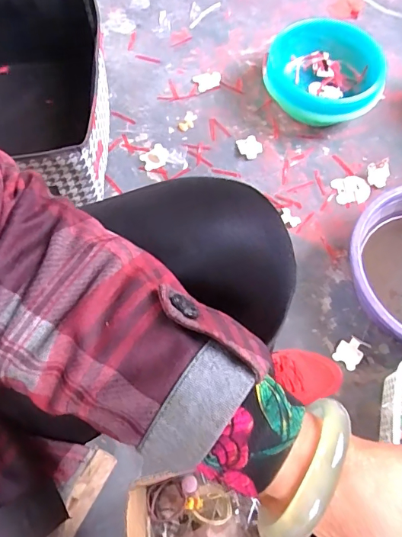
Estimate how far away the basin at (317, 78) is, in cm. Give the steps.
Opposite edges: (262, 72), (386, 72)
Physical size: about 25.4 cm
Apparent size = 386 - 262 = 124 px
Focal length: about 420 px
Depth = focal length * physical size / apparent size = 420 * 25.4 / 124 = 86.0 cm
